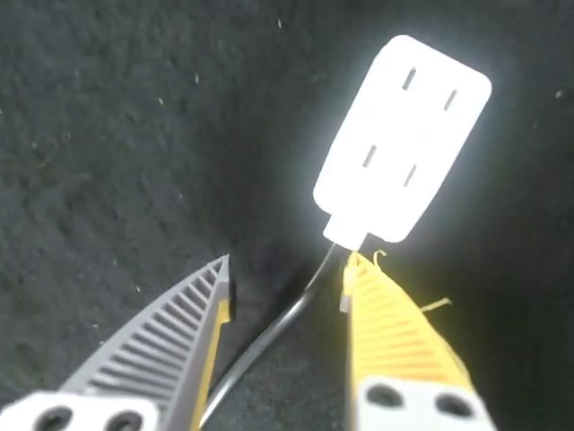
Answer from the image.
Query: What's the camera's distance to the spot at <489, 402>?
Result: Around 0.142 metres.
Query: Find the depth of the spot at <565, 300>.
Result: Around 0.136 metres.
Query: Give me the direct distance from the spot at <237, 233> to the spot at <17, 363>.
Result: Around 0.092 metres.
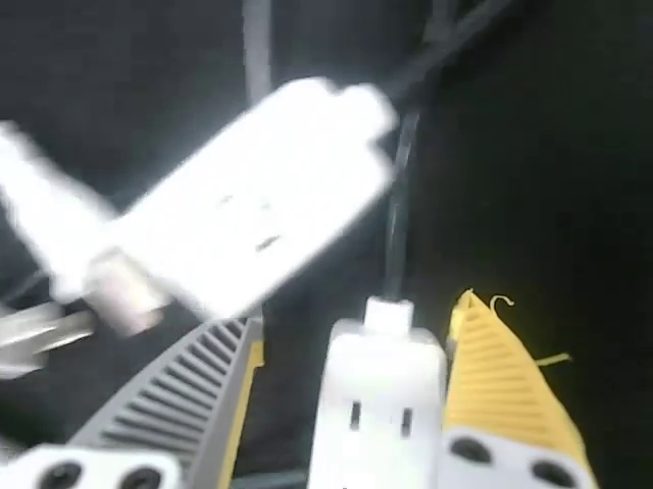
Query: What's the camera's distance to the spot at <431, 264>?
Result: Around 0.124 metres.
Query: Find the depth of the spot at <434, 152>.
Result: Around 0.118 metres.
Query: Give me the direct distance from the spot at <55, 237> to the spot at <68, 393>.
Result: Around 0.043 metres.
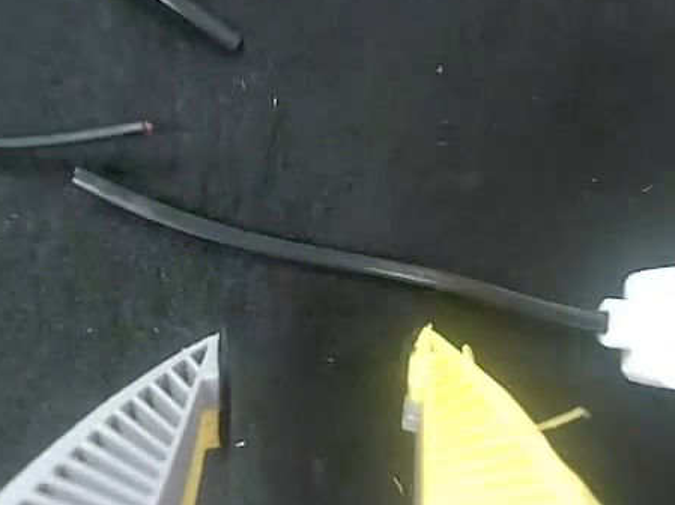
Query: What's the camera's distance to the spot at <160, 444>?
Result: Around 0.094 metres.
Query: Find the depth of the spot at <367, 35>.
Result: Around 0.184 metres.
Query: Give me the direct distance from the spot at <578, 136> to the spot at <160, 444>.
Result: Around 0.140 metres.
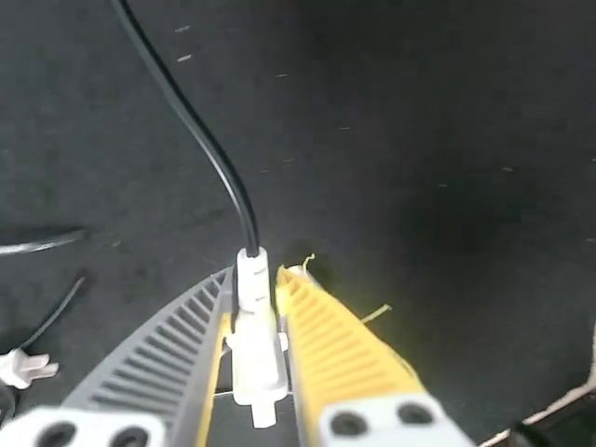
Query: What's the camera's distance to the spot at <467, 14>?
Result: Around 0.187 metres.
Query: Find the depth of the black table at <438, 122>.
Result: Around 0.202 metres.
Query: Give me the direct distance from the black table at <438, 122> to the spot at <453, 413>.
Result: Around 0.173 metres.
